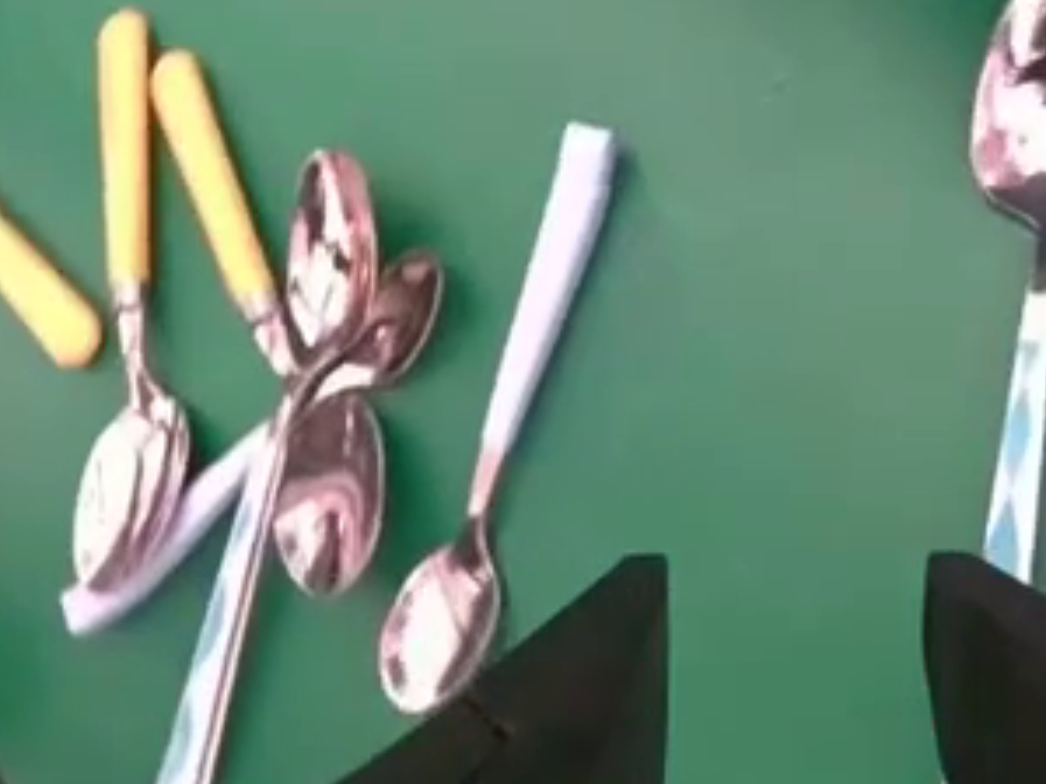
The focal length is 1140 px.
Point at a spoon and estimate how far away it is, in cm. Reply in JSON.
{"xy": [442, 621], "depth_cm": 28.8}
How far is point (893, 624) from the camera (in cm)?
25.8
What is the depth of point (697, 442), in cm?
28.2
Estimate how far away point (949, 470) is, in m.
0.259
